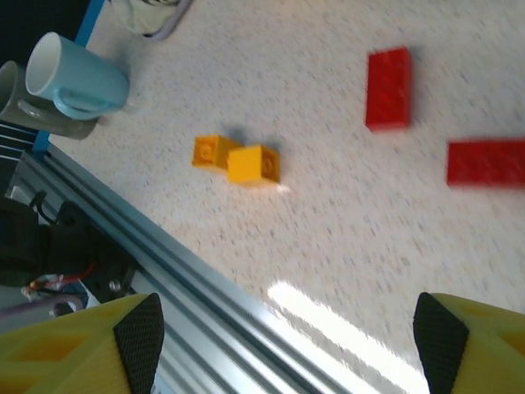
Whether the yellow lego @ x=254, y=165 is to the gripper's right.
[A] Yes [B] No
B
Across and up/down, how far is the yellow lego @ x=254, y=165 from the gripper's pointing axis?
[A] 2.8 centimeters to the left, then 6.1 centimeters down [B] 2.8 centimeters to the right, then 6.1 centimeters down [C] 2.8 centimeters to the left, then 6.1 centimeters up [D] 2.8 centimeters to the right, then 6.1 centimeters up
A
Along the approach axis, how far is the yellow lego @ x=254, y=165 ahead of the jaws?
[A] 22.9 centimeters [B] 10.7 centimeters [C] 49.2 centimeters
A
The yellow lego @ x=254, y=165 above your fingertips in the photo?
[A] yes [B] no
A
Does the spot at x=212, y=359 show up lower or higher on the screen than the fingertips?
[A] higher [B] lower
B
